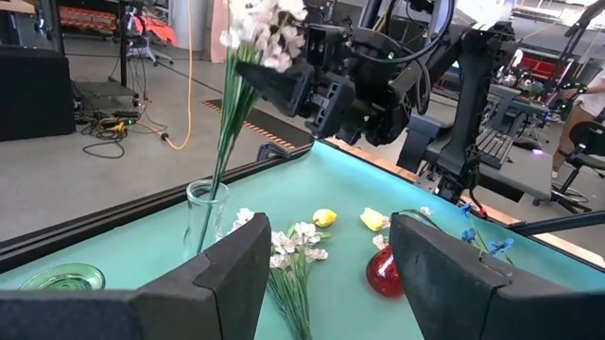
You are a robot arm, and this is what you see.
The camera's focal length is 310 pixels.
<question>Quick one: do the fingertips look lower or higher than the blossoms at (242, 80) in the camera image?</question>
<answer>lower</answer>
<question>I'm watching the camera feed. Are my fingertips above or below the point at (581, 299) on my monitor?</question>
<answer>above</answer>
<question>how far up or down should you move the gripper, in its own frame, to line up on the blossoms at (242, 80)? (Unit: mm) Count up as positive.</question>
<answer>37</answer>
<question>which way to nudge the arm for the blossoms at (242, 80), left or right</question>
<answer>left</answer>
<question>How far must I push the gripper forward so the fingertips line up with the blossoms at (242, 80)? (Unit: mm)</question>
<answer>226</answer>
